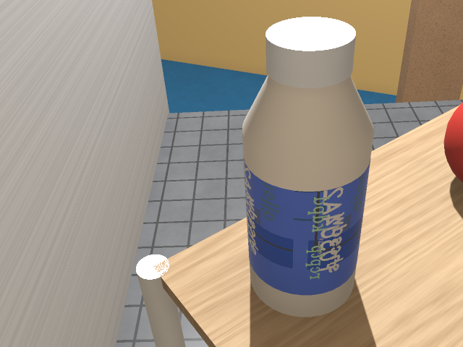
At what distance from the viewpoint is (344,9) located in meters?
2.37

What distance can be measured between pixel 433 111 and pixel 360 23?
156.9 cm

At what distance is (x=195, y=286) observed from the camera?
238 millimetres

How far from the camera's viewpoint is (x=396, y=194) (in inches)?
11.14

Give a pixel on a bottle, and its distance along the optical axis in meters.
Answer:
[306, 168], 0.171 meters

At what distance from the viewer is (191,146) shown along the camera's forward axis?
0.89m

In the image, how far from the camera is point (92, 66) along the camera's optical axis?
0.53 m

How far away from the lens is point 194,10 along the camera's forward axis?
107.31 inches

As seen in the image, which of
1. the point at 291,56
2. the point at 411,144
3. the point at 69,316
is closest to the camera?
the point at 291,56

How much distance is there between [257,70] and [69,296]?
2443 millimetres

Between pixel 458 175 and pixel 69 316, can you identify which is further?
pixel 69 316

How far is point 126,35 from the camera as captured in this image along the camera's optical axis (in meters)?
0.68

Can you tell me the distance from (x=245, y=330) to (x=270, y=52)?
12.0cm

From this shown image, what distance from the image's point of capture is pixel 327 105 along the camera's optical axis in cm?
16.7

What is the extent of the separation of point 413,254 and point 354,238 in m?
0.06

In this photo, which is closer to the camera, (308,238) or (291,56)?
(291,56)

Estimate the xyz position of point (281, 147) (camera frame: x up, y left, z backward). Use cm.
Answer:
(0.9, -1.7, -17.2)

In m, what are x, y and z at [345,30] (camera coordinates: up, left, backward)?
(0.048, -0.038, -0.168)
